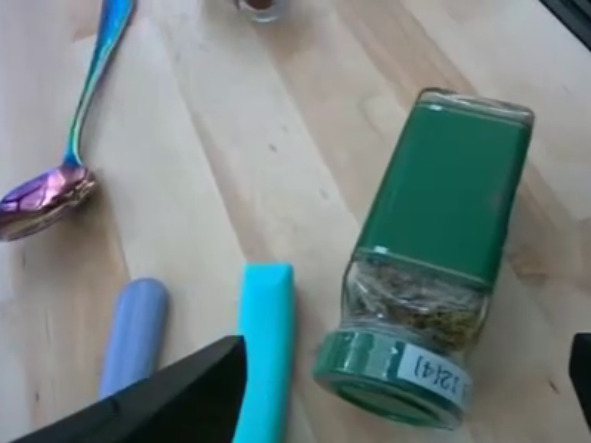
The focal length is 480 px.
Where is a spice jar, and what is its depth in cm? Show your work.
Pixel: (423, 268)
Endpoints: (357, 239), (497, 272)
Size in the image = sqrt((497 - 357)**2 + (272 - 239)**2) = 144 px
True size ~ 4.2 cm
Distance from the camera = focal length * true size / size in the image = 480 * 4.2 / 144 = 14.0 cm
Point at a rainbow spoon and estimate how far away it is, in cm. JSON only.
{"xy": [45, 198], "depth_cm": 19.1}
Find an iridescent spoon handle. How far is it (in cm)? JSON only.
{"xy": [107, 42], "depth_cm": 25.0}
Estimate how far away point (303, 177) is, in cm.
20.7
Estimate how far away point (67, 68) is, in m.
0.245
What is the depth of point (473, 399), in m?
0.162
